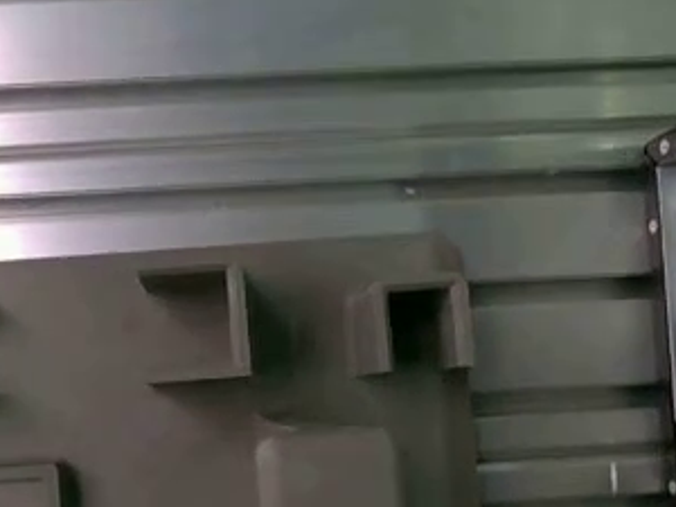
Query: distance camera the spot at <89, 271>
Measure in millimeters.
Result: ~304 millimeters
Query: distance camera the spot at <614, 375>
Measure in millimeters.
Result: ~333 millimeters
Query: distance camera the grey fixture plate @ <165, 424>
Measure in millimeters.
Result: ~299 millimeters
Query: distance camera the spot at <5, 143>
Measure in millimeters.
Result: ~315 millimeters
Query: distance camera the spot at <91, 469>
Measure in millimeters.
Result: ~294 millimeters
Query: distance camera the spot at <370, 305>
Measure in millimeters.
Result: ~283 millimeters
